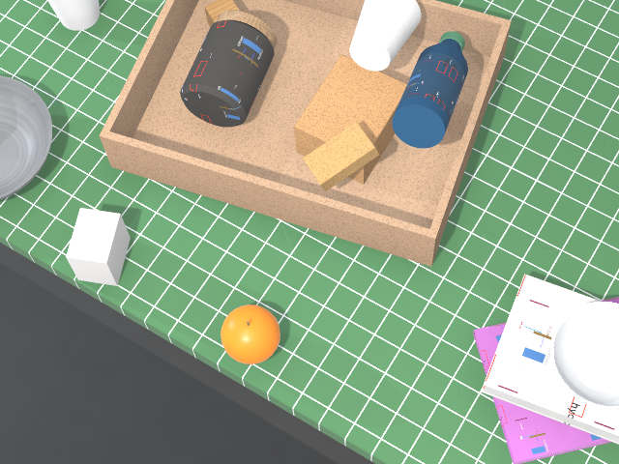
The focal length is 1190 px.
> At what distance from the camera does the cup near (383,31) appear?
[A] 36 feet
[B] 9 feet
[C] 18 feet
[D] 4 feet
D
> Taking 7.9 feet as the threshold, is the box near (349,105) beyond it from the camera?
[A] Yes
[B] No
B
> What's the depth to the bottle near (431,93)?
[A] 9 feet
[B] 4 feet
B
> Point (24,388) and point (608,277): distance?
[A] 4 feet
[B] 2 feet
A
